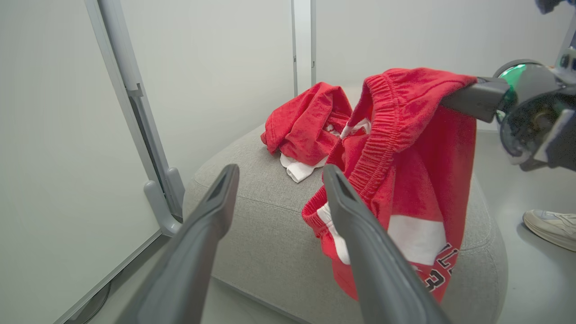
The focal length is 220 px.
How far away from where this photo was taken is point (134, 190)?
0.581 meters

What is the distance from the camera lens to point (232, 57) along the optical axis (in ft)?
2.896

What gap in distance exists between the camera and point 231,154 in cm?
49.0

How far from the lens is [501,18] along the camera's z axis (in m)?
0.905

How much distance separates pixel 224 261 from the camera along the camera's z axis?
0.421 metres

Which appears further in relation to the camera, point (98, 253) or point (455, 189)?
point (98, 253)

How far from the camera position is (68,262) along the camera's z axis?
0.454m

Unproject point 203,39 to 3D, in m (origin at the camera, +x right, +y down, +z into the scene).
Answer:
(-0.284, -0.388, 0.731)

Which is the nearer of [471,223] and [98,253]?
[471,223]

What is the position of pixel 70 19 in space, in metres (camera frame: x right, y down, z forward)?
(-0.433, -0.270, 0.407)

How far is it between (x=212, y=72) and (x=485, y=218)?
2.733ft

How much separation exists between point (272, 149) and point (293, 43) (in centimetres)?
122.1

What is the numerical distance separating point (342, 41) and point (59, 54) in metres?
1.266

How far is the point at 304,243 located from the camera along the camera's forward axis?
319 millimetres

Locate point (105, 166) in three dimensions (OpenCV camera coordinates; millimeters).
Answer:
(-433, 28, 508)

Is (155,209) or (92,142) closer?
(92,142)

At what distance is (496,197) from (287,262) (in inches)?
32.44

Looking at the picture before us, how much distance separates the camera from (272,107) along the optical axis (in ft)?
4.121

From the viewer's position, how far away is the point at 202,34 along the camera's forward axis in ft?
2.377

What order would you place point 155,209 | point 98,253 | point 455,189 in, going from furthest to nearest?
point 155,209 > point 98,253 > point 455,189

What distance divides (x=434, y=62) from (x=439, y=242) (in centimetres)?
123.9

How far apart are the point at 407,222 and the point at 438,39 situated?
124.9 cm

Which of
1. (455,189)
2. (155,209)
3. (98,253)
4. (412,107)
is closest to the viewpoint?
(412,107)
